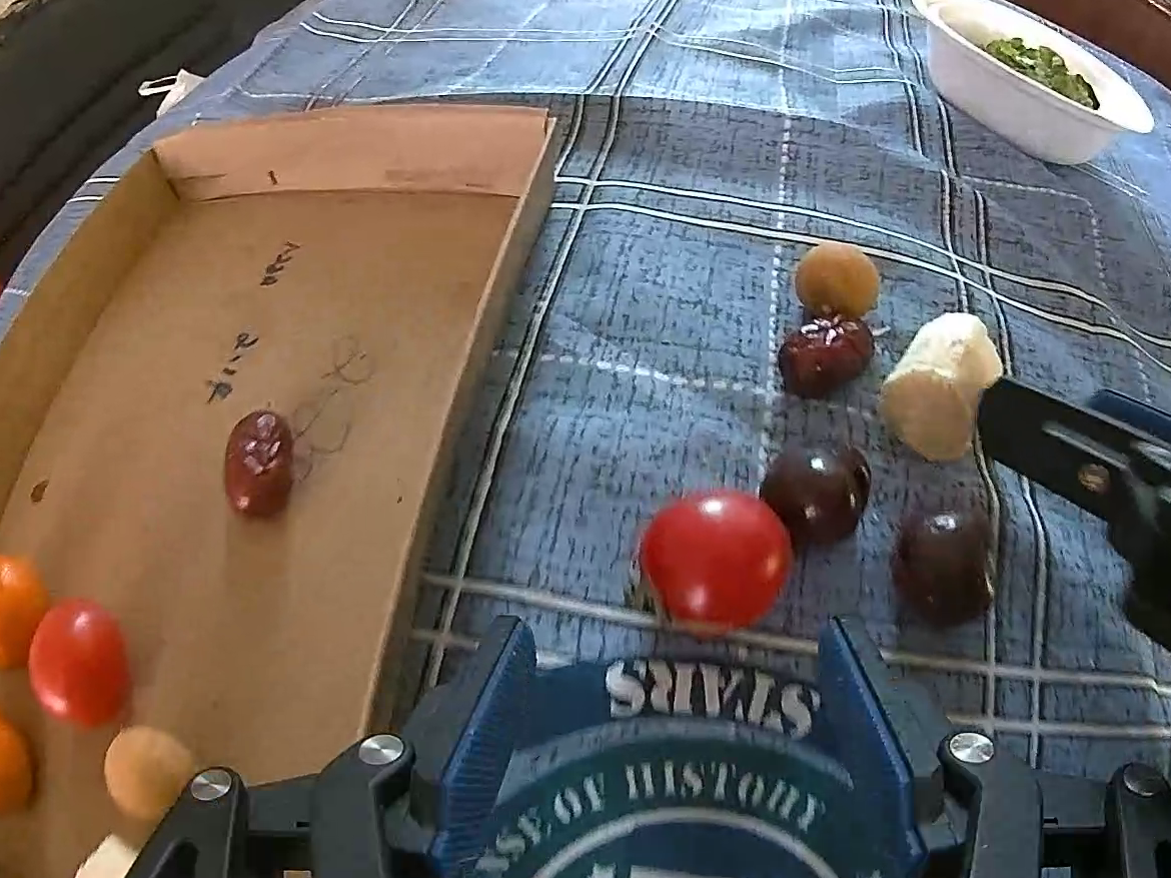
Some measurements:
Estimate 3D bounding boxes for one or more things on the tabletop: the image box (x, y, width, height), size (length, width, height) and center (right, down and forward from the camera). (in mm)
dark purple fruit: [892, 508, 101, 120], [26, 25, 19], [86, 33, 131] mm

